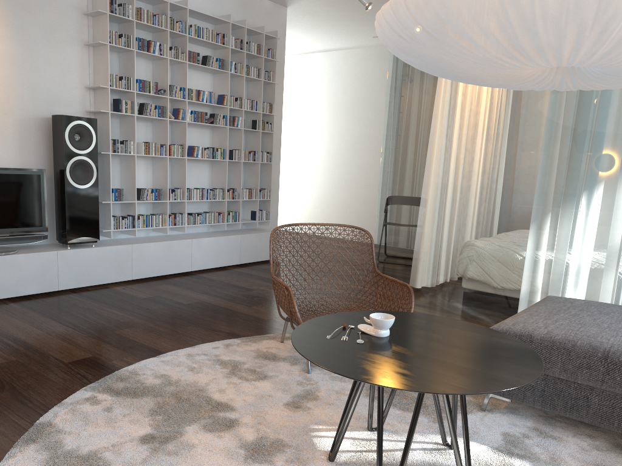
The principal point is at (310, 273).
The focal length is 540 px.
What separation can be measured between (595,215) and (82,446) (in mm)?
2888

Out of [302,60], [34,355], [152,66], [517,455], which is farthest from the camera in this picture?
[302,60]

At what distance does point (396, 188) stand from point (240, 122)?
230cm

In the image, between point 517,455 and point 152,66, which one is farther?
point 152,66

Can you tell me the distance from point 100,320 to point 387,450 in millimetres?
2240

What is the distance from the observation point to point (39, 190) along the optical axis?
4.03 m

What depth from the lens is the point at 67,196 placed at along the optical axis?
407 cm

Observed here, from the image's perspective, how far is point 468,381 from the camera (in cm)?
155

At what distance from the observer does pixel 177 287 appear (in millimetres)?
4495

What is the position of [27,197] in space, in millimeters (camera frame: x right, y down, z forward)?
(-2096, -561, 3965)

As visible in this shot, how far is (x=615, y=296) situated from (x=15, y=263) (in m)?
3.92

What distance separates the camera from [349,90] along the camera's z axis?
7.84 meters

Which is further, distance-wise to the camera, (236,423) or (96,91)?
(96,91)

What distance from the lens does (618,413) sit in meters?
2.10

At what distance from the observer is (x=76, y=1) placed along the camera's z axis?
4.20 meters

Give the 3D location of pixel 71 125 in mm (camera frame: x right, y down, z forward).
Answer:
(-1786, -1104, 4003)

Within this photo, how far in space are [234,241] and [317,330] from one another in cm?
366

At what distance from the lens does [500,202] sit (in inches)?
135

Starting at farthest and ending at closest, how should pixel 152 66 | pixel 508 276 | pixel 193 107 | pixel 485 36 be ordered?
pixel 193 107 → pixel 152 66 → pixel 508 276 → pixel 485 36

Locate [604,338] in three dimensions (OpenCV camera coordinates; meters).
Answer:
(1.20, 0.27, 2.19)

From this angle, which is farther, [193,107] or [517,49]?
[193,107]

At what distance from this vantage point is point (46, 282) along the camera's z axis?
402 cm

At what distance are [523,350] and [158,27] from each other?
4104mm
